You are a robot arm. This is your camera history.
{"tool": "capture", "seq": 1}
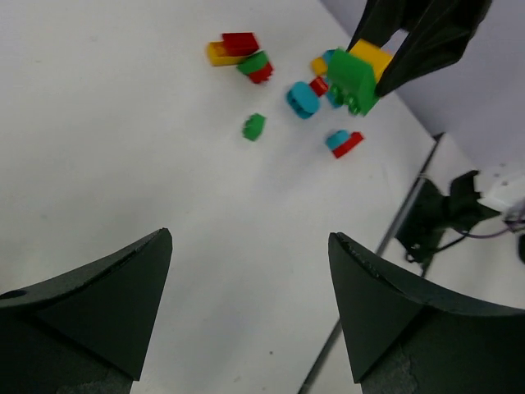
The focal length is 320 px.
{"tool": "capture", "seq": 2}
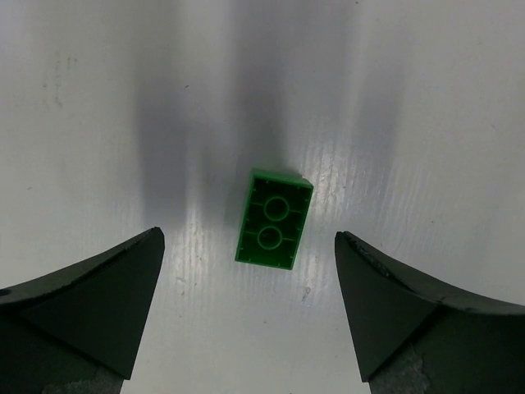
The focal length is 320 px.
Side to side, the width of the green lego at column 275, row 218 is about 3.1 centimeters.
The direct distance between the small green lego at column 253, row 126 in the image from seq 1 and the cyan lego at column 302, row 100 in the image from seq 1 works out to 12.2 centimeters.
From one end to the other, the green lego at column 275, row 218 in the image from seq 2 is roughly 5.0 centimeters.
